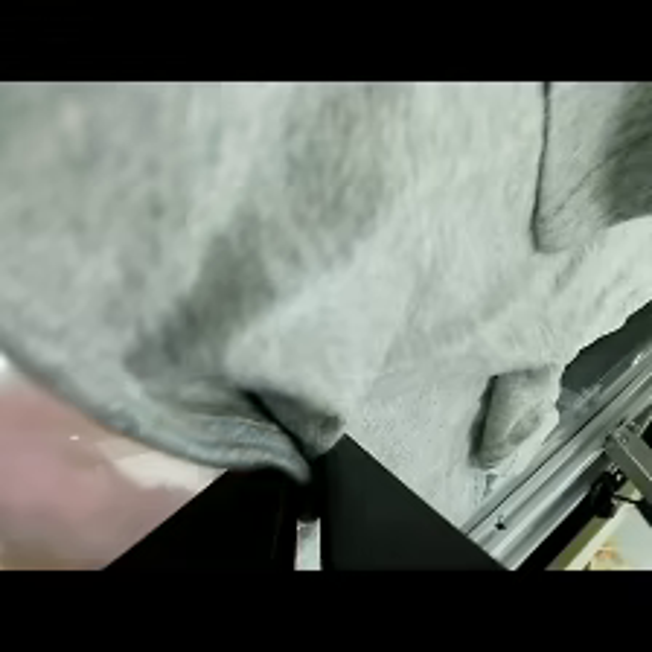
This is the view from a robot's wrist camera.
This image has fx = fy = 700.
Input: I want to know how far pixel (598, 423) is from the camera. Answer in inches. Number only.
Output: 21.5
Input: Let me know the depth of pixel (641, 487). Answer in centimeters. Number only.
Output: 52.3
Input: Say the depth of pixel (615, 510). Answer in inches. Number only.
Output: 28.0
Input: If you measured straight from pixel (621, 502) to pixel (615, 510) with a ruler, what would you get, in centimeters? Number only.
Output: 1.1
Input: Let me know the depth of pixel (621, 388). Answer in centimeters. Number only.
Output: 56.1
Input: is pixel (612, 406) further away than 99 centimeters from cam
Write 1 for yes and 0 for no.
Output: 0
